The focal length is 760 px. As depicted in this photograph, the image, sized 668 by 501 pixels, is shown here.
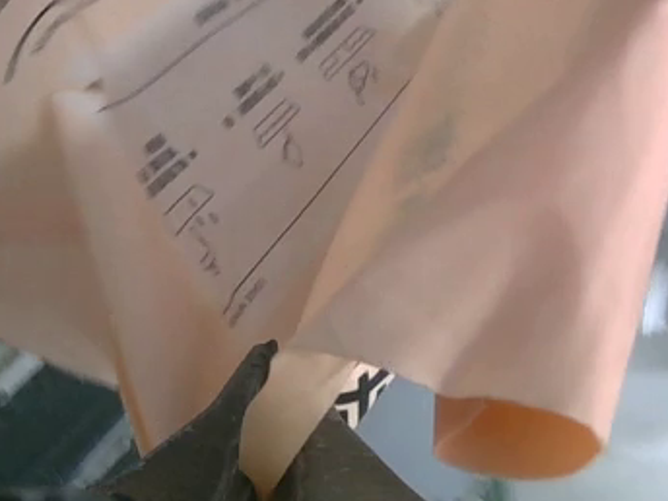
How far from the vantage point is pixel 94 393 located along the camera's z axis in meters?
0.317

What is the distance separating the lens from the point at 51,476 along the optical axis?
11.88 inches

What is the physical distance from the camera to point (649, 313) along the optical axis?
33.62 inches

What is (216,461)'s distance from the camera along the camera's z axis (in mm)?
88

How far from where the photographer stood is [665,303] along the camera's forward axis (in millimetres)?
873

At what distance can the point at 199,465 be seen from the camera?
8.6 cm

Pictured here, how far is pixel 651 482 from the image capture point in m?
1.144
